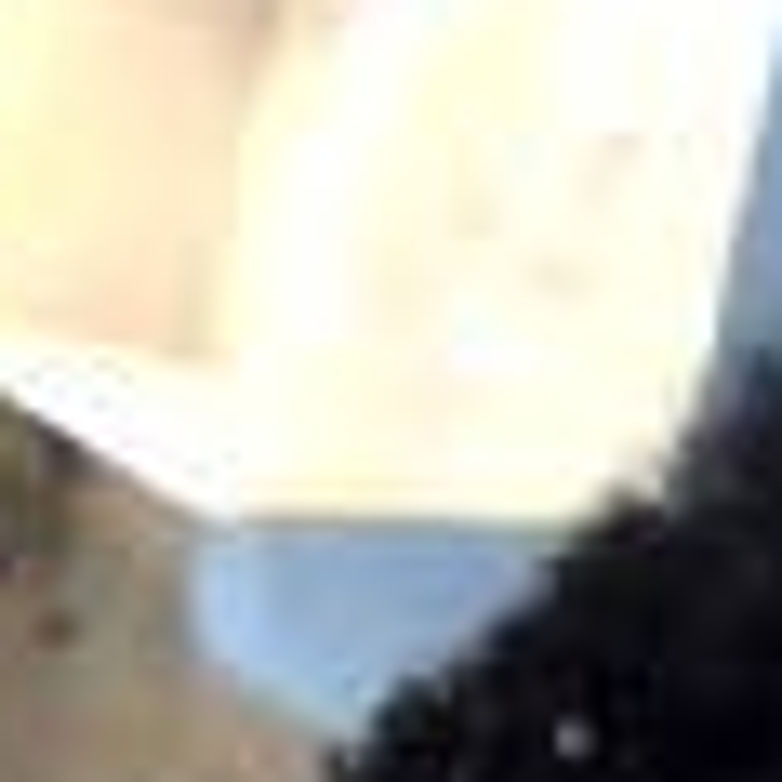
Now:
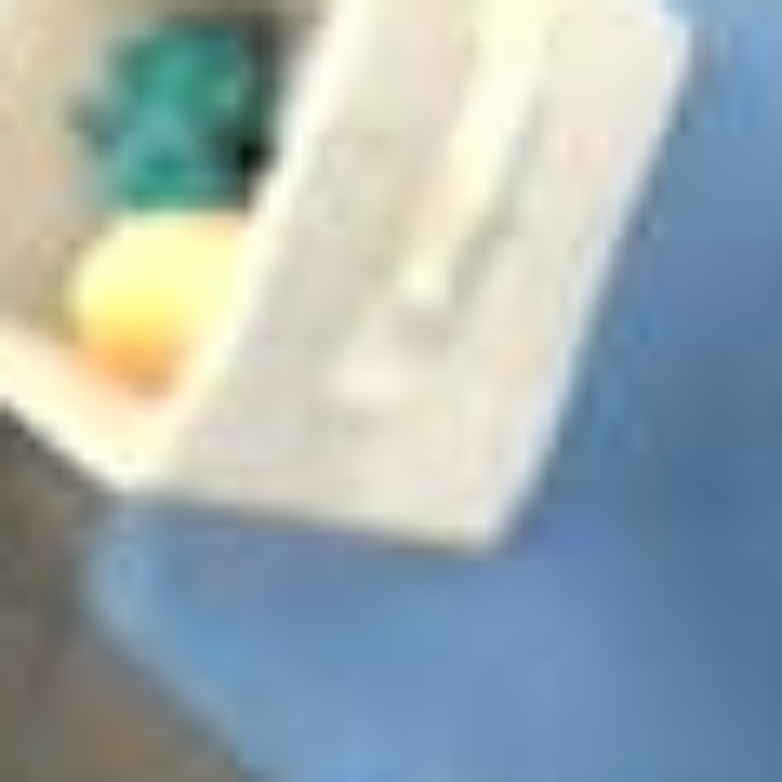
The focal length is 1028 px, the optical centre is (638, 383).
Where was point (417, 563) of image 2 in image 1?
[548, 538]
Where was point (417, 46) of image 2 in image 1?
out of view
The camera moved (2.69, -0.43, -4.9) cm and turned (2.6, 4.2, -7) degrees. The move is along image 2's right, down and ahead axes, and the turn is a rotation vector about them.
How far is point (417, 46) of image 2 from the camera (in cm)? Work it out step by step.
Same point in image 1: out of view, so can't triangulate
Depth by eye ≈ 29.4 cm
